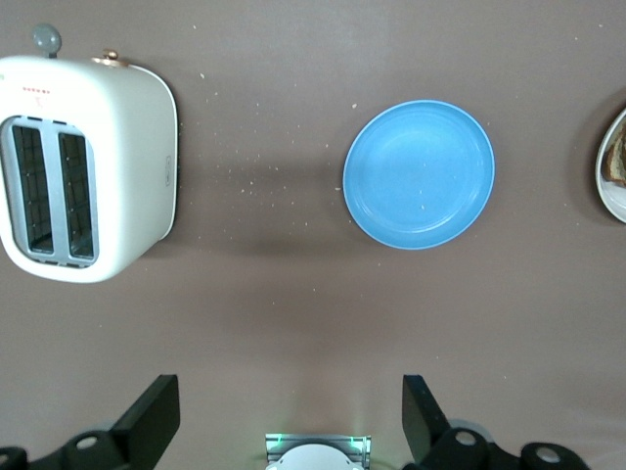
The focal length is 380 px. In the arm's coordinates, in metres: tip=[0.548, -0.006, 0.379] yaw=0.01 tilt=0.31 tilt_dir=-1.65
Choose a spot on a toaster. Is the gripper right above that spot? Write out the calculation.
Toaster: pixel (90, 132)
Going straight down, the gripper lands at: (316, 174)
Gap right in the picture ≈ -0.202 m
Gap up in the picture ≈ 0.080 m
Picture right, in the arm's axes = (cos(yaw), sin(yaw)) = (cos(0.01), sin(0.01)) = (1.000, 0.010)
Picture up, in the arm's axes = (-sin(yaw), cos(yaw)) = (-0.010, 1.000)
Move = gap right · picture right + gap up · picture up = -0.202 · (1.000, 0.010) + 0.080 · (-0.010, 1.000) = (-0.203, 0.078) m
New position = tip + move = (0.548, -0.006) + (-0.203, 0.078) = (0.345, 0.072) m
Distance to move = √((-0.203)² + 0.078²) = 0.217 m
Lined up (within 0.02 m)? 0.217 ≥ 0.02, so no
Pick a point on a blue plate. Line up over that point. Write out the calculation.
Blue plate: pixel (421, 168)
Going straight down, the gripper lands at: (316, 174)
Gap right in the picture ≈ 0.143 m
Gap up in the picture ≈ 0.008 m
Picture right, in the arm's axes = (cos(yaw), sin(yaw)) = (cos(0.01), sin(0.01)) = (1.000, 0.010)
Picture up, in the arm's axes = (-sin(yaw), cos(yaw)) = (-0.010, 1.000)
Move = gap right · picture right + gap up · picture up = 0.143 · (1.000, 0.010) + 0.008 · (-0.010, 1.000) = (0.143, 0.009) m
New position = tip + move = (0.548, -0.006) + (0.143, 0.009) = (0.691, 0.003) m
Distance to move = √(0.143² + 0.009²) = 0.143 m
Lined up before the move (within 0.02 m)? 0.143 ≥ 0.02, so no
